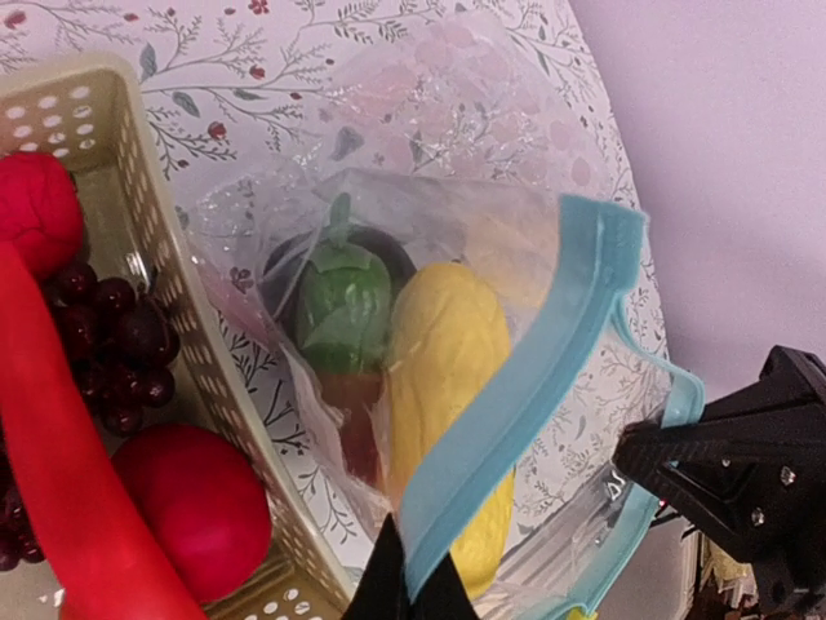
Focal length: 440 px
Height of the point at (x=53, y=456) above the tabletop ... 10.1 cm
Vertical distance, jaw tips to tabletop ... 16.6 cm
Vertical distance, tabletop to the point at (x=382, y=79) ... 0.0 cm
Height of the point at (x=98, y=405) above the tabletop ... 4.0 cm
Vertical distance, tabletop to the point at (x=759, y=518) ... 22.3 cm
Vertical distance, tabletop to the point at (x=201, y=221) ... 0.0 cm
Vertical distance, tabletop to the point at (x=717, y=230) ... 9.0 cm
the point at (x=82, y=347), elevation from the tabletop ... 6.4 cm
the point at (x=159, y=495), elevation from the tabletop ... 7.5 cm
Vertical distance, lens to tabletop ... 24.7 cm
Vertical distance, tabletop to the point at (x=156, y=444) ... 5.7 cm
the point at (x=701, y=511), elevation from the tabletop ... 20.1 cm
